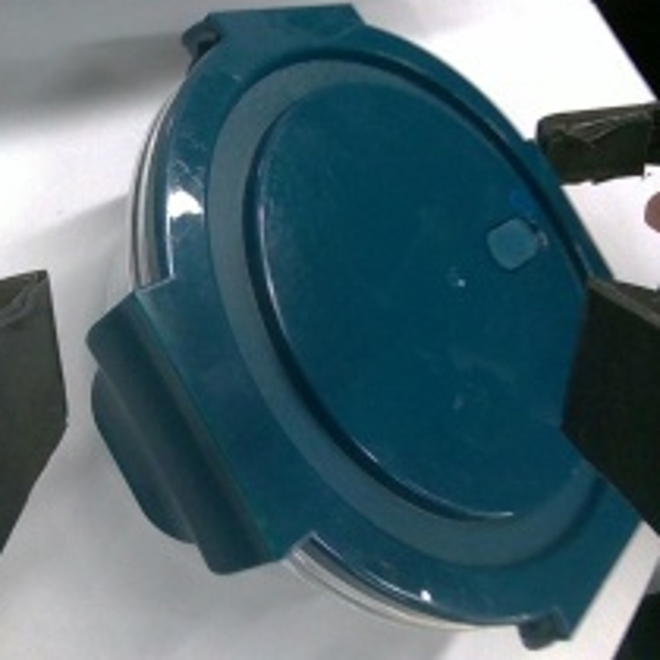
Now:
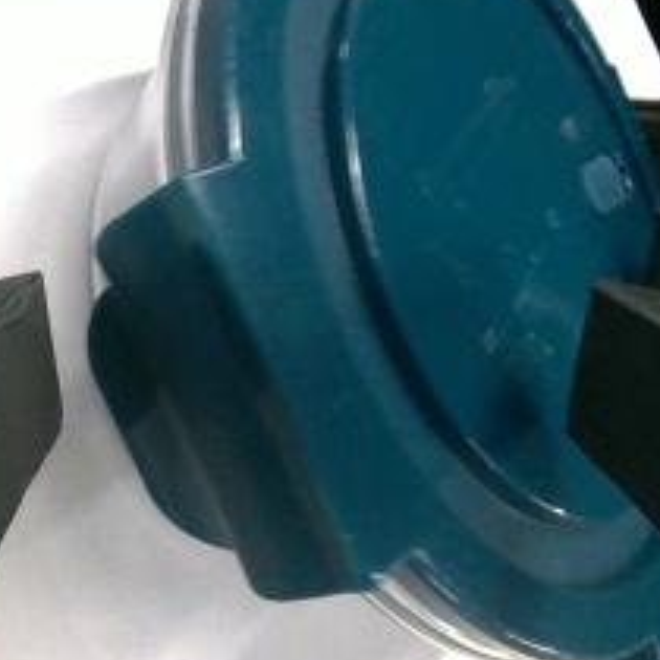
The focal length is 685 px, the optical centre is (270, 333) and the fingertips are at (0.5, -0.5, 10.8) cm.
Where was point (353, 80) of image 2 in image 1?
[272, 201]
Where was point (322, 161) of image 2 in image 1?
[242, 266]
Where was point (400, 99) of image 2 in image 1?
[313, 207]
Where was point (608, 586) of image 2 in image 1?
[518, 568]
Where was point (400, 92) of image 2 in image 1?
[313, 202]
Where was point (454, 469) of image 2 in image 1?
[363, 477]
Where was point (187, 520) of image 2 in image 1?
[167, 526]
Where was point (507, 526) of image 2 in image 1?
[412, 521]
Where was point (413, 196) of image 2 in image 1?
[317, 280]
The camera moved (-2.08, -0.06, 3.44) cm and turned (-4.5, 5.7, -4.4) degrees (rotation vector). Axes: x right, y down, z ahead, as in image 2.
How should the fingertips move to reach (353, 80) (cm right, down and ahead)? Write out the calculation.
In image 1: (272, 201)
Lens distortion: small
Corrected for the turn = (272, 201) rotated by (4.5, -5.7, 4.4) degrees = (216, 141)
Disparity in x = 216 - 353 = -137 px
Pixels from centre = 216 - 270 = -54 px
Depth = (focal length × move right - pixels from centre × move ahead) / disparity = (685 × (-2.08) - (-54) × 3.44) / (-137) = (-1424.8 - (-185.76)) / (-137) = -1239.04 / (-137) = 9.0 cm
Right of the camera = (x - centre x) × depth / focal length = (353 - 270) × 9.0 / 685 = 1.1 cm
Down from the camera = (y - centre y) × depth / focal length = (80 - 333) × 9.0 / 685 = -3.3 cm
Offset = (right, down, depth) - fingertips = (1.1, -3.3, 9.0) - (0.5, -0.5, 10.8) = (0.6, -2.8, -1.8) cm
If I closed now, would that point be between the fingertips? no
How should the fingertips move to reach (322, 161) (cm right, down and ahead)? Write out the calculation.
In image 1: (242, 266)
Lens distortion: small
Corrected for the turn = (242, 266) rotated by (4.5, -5.7, 4.4) degrees = (180, 206)
Disparity in x = 180 - 322 = -142 px
Pixels from centre = 180 - 270 = -90 px
Depth = (focal length × move right - pixels from centre × move ahead) / disparity = (685 × (-2.08) - (-90) × 3.44) / (-142) = (-1424.8 - (-309.6)) / (-142) = -1115.2 / (-142) = 7.9 cm
Right of the camera = (x - centre x) × depth / focal length = (322 - 270) × 7.9 / 685 = 0.6 cm
Down from the camera = (y - centre y) × depth / focal length = (161 - 333) × 7.9 / 685 = -2.0 cm
Offset = (right, down, depth) - fingertips = (0.6, -2.0, 7.9) - (0.5, -0.5, 10.8) = (0.1, -1.5, -2.9) cm
If I closed now, would that point be between the fingertips? no
